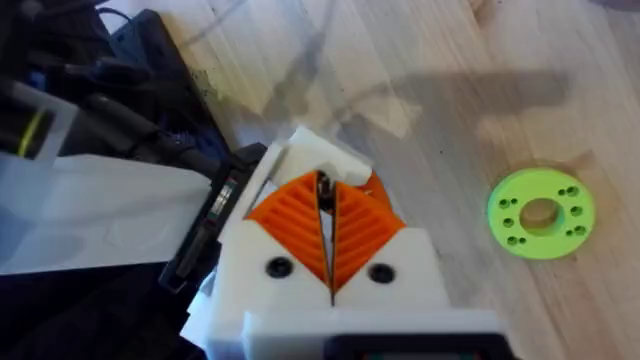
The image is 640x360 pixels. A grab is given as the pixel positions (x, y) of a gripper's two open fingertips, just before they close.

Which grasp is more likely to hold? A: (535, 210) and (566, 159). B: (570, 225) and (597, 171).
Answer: A

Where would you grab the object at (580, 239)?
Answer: [[510, 257], [535, 208]]

